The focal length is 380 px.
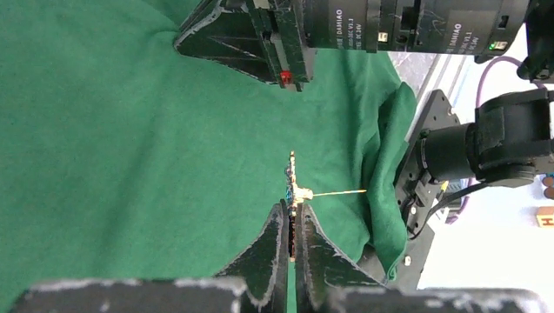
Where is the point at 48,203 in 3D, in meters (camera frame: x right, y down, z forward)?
(-0.126, 0.026, 0.213)

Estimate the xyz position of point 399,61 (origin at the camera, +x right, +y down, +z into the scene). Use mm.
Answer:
(146, -113, 441)

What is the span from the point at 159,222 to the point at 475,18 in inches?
8.45

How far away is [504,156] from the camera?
1.112ft

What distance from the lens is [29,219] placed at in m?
0.207

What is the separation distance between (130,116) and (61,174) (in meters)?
0.053

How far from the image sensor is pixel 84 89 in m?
0.233

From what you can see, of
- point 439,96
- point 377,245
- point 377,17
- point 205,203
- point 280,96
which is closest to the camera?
point 377,17

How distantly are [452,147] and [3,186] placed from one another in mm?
389

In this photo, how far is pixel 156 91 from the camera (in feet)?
0.852

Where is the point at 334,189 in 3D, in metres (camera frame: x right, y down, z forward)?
(0.054, 0.030, 0.346)

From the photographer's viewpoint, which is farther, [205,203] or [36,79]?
[205,203]

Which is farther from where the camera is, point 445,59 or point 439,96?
point 445,59

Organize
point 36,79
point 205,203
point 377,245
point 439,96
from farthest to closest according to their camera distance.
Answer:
point 439,96
point 377,245
point 205,203
point 36,79

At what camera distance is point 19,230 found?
0.668 feet

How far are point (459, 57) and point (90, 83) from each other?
51.5cm

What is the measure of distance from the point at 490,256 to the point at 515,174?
9.80 inches

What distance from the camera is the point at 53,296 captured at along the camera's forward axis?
1.32 inches

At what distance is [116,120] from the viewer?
241 mm

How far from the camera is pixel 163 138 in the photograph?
0.847ft

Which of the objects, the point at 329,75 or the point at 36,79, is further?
the point at 329,75

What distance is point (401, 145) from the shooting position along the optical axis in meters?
0.387

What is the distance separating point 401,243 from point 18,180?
30.6cm
